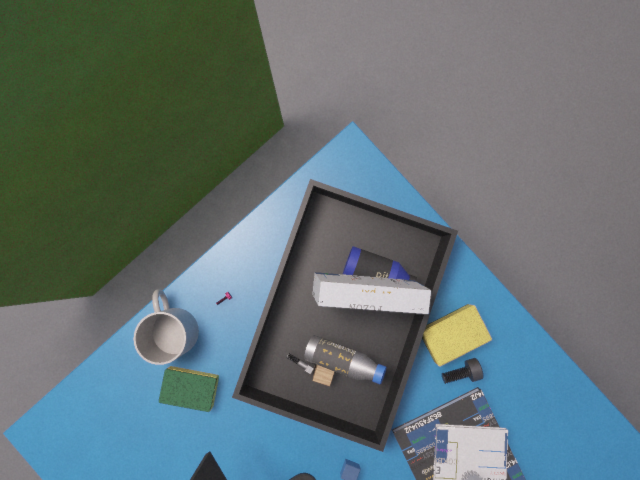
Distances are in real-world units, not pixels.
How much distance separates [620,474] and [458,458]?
0.972 feet

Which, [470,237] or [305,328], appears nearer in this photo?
[305,328]

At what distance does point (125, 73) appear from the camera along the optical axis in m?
0.826

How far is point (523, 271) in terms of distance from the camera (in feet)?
5.690

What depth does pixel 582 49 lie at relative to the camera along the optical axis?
5.828ft

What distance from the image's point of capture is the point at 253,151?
68.26 inches

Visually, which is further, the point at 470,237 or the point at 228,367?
the point at 470,237

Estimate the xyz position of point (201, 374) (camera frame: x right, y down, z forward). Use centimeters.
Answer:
(-20.4, 23.2, 89.9)

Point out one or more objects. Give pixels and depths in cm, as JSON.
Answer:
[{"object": "sponge", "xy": [455, 334], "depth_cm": 88.9}, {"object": "bottle", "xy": [343, 360], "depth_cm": 85.0}]

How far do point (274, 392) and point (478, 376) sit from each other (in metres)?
0.353

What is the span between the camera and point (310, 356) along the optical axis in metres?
0.868

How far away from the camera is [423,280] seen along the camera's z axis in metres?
0.928

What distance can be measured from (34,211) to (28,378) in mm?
992

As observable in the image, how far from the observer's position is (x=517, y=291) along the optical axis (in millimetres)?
1731

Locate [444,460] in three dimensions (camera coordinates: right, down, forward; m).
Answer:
(0.211, 0.373, 0.883)

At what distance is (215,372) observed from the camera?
921mm

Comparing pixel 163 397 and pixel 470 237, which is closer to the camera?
pixel 163 397

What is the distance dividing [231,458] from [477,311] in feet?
1.636
